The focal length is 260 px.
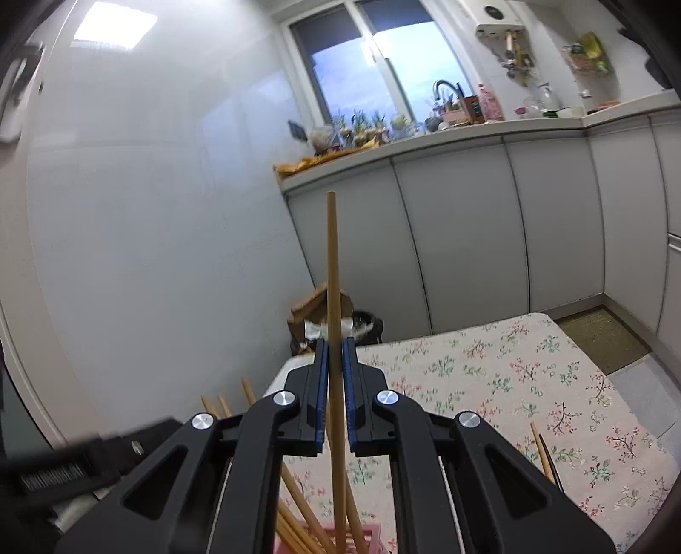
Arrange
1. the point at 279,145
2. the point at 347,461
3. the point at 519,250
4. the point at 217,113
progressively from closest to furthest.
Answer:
the point at 347,461
the point at 217,113
the point at 519,250
the point at 279,145

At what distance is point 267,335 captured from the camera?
686 millimetres

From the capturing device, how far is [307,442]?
0.063 m

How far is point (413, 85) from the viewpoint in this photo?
1200 mm

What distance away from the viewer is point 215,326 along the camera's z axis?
0.527m

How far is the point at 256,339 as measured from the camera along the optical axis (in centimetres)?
64.1

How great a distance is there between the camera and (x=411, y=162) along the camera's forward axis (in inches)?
29.97

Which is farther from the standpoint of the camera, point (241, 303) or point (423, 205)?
point (423, 205)

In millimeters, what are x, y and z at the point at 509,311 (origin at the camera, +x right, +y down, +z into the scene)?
(642, 106, 811)

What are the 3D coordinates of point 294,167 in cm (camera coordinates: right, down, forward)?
(-15.1, -42.1, 89.2)

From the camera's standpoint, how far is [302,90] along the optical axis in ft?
4.443

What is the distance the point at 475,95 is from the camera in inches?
42.57

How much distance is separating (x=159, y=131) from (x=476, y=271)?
1010 mm

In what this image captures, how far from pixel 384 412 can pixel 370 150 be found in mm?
842

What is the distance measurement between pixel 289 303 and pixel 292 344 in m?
0.130

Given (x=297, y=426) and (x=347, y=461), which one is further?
(x=347, y=461)

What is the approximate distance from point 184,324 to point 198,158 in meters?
0.403
